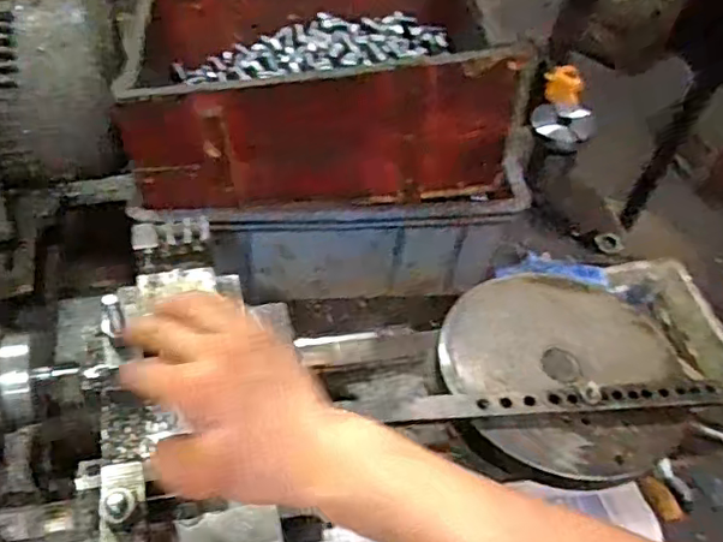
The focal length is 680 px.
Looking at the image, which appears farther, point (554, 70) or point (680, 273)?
point (554, 70)

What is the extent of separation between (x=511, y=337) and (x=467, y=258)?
17.9 centimetres

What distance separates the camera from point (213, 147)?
24.78 inches

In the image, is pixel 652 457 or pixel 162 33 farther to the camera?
pixel 162 33

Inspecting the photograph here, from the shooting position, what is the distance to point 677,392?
0.57 m

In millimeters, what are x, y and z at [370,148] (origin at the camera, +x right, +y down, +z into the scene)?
(5, -110, 637)

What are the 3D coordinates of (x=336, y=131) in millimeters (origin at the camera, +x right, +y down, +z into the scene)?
(-25, -124, 625)

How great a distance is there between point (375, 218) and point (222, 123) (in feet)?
0.60

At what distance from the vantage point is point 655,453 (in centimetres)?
55.9

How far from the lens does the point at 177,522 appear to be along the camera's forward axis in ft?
1.36

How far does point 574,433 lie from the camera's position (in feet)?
1.81

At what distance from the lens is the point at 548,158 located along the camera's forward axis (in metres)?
0.90

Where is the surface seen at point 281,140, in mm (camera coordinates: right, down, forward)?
(-76, -120, 633)

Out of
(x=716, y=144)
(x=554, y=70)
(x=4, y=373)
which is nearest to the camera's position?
(x=4, y=373)

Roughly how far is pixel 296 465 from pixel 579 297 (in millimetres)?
400

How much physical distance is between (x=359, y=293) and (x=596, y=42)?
7.181ft

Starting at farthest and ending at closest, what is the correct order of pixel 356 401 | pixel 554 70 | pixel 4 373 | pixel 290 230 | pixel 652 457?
pixel 554 70 → pixel 290 230 → pixel 356 401 → pixel 652 457 → pixel 4 373

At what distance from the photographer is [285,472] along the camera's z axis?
1.020ft

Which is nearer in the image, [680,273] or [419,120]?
[419,120]

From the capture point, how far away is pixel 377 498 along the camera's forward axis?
1.030 feet

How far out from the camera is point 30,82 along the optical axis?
24.01 inches

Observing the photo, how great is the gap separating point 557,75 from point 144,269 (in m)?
0.63

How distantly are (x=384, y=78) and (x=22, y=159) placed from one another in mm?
349
